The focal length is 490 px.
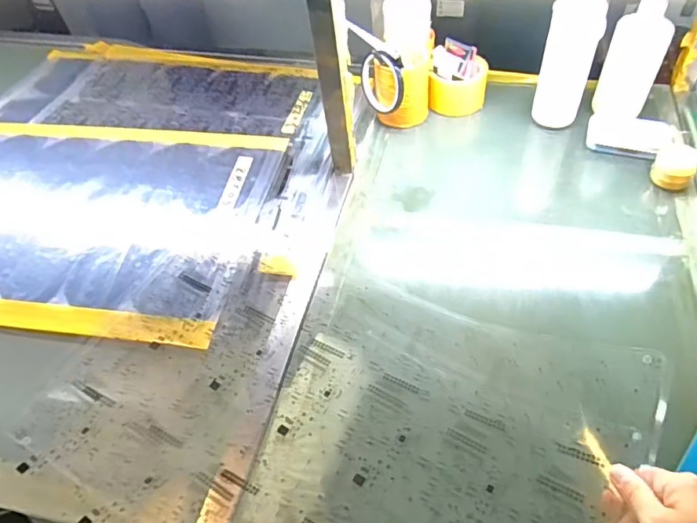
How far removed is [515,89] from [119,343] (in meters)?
0.678

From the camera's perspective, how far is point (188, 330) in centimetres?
56.9

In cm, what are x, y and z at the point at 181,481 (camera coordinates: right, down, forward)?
(-15.3, 20.4, 46.7)

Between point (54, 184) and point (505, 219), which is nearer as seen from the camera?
point (505, 219)

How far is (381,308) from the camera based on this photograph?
563 millimetres

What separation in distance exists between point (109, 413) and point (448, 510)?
346 millimetres

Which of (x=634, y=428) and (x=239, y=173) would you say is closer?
(x=634, y=428)

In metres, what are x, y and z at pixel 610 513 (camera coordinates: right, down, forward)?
(0.215, 0.207, 0.388)

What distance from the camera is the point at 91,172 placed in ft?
2.434

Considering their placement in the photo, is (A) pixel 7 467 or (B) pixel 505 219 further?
(B) pixel 505 219

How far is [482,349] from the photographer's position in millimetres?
517

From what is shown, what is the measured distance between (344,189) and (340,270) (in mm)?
139

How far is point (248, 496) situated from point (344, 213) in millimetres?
361

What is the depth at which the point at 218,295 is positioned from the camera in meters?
0.592

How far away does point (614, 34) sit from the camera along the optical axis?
2.129ft

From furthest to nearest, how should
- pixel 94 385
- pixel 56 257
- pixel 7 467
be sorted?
pixel 56 257 → pixel 94 385 → pixel 7 467

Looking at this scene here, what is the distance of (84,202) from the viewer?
71.3 centimetres

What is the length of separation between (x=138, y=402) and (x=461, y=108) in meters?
0.603

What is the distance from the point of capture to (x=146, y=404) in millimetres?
520

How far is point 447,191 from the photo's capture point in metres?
0.686

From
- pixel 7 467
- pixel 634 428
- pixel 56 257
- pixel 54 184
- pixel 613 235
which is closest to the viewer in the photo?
pixel 634 428

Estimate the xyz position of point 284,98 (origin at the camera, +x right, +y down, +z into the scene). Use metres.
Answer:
(-0.104, -0.269, 0.820)

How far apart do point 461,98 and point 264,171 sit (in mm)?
324
